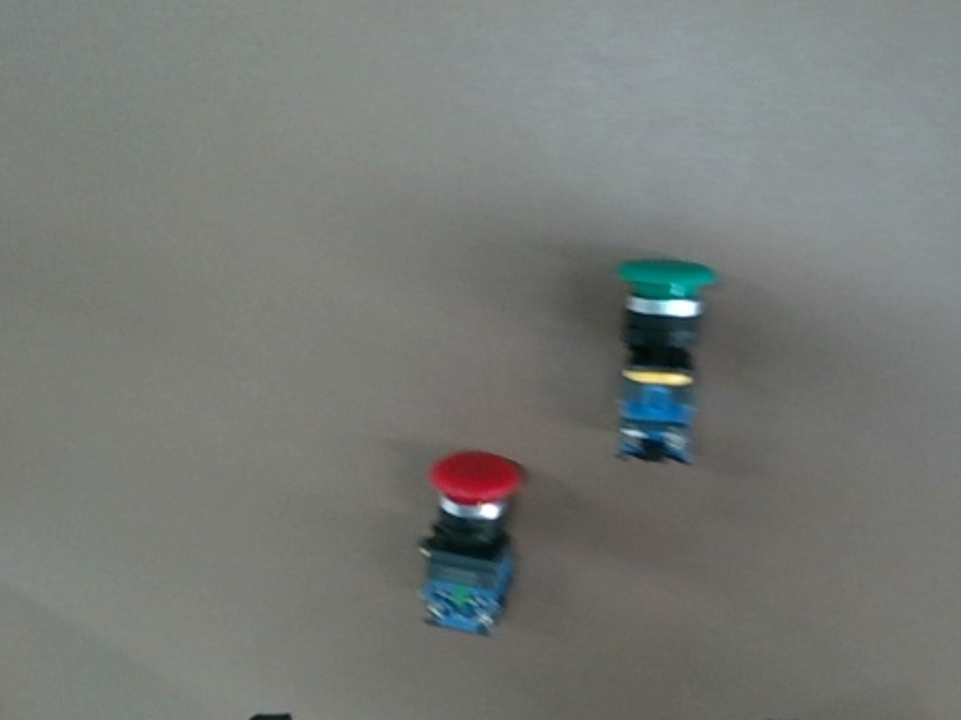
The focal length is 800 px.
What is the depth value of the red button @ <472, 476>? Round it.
0.35 m

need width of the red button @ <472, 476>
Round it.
0.04 m

